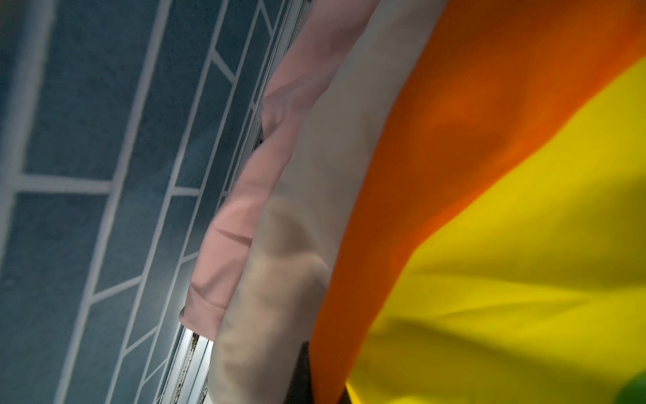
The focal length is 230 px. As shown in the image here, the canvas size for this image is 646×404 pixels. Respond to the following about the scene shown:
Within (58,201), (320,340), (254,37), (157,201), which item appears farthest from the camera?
(254,37)

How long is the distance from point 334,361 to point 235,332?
0.10 metres

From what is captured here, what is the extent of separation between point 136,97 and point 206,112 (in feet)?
0.21

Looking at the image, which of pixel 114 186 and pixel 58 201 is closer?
pixel 58 201

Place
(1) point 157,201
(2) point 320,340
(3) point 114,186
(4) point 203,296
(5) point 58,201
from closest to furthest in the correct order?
(2) point 320,340
(5) point 58,201
(3) point 114,186
(1) point 157,201
(4) point 203,296

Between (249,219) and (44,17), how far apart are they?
12.0 cm

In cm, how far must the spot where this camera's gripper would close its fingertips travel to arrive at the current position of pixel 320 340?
1.8

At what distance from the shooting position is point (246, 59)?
0.21 metres

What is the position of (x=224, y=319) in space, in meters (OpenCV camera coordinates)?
(-0.061, 0.064, 0.156)

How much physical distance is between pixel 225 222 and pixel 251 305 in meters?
0.06

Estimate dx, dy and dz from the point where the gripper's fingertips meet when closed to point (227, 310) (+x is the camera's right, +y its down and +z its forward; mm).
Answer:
(-59, 7, 61)

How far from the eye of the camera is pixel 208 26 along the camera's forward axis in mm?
149

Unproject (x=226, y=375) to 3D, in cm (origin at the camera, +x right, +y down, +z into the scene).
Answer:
(-5.9, 9.9, 15.4)

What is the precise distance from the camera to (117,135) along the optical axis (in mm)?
117

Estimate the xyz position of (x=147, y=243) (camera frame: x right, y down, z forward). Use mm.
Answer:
(-124, 17, 168)

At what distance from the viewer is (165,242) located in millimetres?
189

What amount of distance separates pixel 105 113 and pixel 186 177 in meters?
0.08

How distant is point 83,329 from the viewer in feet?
0.45

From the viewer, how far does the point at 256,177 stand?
16.3 cm

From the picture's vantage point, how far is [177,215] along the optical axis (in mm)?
191

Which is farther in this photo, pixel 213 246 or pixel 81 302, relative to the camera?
pixel 213 246

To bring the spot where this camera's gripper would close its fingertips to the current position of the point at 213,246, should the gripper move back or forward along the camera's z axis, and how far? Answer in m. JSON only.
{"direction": "forward", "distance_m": 0.085}

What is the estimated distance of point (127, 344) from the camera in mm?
187

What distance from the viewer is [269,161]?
0.522 feet

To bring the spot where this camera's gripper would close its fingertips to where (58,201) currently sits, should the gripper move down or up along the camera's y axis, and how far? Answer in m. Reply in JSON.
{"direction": "up", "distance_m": 0.059}

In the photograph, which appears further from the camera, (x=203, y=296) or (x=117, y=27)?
(x=203, y=296)
